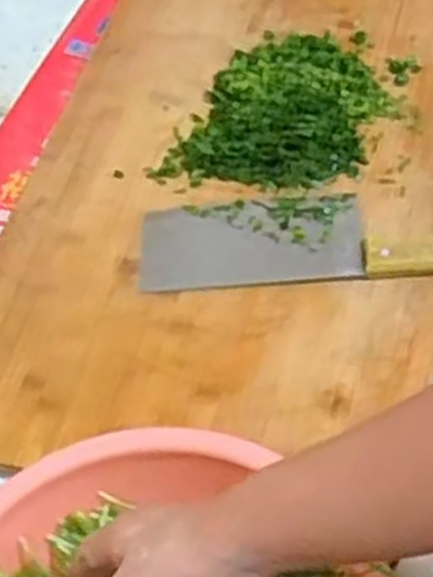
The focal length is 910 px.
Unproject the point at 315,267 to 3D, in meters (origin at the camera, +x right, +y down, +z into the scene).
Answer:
(0.078, -0.017, 0.716)

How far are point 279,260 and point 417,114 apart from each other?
196 millimetres

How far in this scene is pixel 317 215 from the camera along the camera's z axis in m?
0.74

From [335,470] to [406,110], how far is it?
480mm

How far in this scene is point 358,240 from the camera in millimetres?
718

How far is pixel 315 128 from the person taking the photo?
0.77 meters

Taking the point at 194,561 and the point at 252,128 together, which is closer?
the point at 194,561

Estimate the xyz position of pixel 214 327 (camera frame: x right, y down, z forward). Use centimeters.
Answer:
(-0.1, 2.9, 70.5)

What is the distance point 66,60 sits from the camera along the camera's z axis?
3.003ft

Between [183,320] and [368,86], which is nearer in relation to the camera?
[183,320]

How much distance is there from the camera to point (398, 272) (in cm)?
69.9

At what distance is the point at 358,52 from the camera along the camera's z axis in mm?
835

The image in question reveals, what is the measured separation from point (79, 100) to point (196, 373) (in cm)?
31.1

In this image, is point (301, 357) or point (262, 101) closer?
point (301, 357)

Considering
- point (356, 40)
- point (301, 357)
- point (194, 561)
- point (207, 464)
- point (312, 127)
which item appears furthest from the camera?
point (356, 40)

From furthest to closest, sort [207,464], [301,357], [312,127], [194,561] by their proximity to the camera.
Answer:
[312,127], [301,357], [207,464], [194,561]

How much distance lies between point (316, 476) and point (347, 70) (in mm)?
497

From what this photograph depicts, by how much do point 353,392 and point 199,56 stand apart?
1.220ft

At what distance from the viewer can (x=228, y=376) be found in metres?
0.69

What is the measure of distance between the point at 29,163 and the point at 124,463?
352 millimetres

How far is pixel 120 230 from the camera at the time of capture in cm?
76.7

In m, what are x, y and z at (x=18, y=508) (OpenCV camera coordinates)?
(-0.123, 0.137, 0.596)

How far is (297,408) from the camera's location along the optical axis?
66.5 cm
